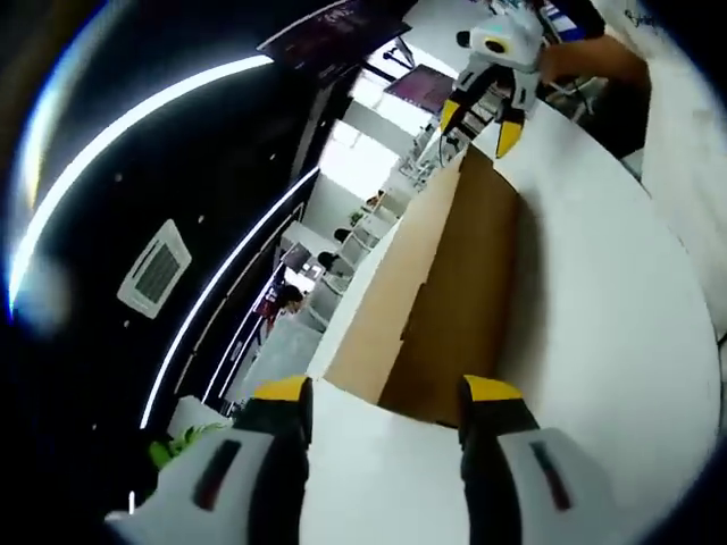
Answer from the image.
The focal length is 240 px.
**Question:** Pixel x=527, y=420 is how far from the camera, in millimetres? Roughly is fine. Reply in plain English.
**Answer:** Pixel x=527, y=420 is at a depth of 62 mm.

**Question:** Estimate depth: pixel x=494, y=378. Give it in millimetres. Roughly is fine. Reply in plain English.
**Answer:** Pixel x=494, y=378 is at a depth of 163 mm.

**Question:** What's the depth to pixel x=512, y=288, in millimetres? Roughly is fine. Reply in plain English.
**Answer:** From where the picture was taken, pixel x=512, y=288 is about 203 mm away.

**Question:** Which is farther from the spot the photo was taken from, pixel x=540, y=258 or pixel x=383, y=103? Reply in plain English.
**Answer:** Of pixel x=540, y=258 and pixel x=383, y=103, the one farther from the camera is pixel x=383, y=103.

**Question:** does pixel x=197, y=294 sit further than 5000 mm away from the lens
**Answer:** nope

**Question:** Pixel x=540, y=258 from pixel x=553, y=162, distance, in millimetres? Roughly is fine. Reply in plain English.
**Answer:** The actual distance between pixel x=540, y=258 and pixel x=553, y=162 is close to 151 mm.

